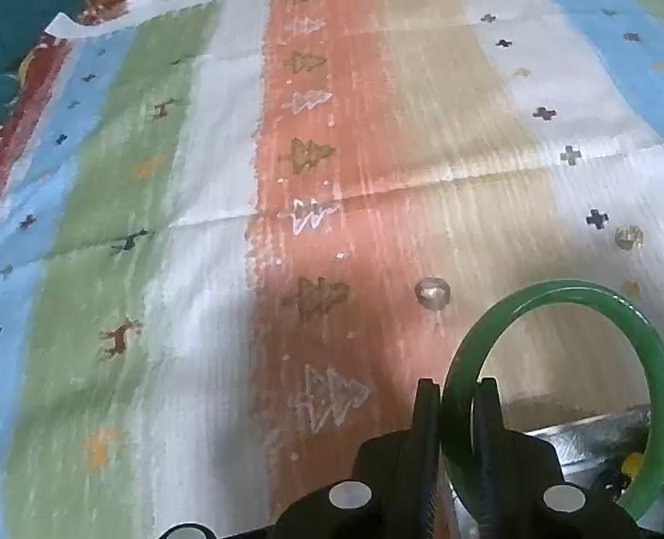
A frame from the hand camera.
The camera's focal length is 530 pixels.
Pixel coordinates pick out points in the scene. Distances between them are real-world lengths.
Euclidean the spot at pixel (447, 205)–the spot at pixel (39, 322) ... 311 mm
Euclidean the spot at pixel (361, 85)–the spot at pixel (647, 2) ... 372 mm
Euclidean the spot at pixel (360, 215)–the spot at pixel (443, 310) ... 91 mm
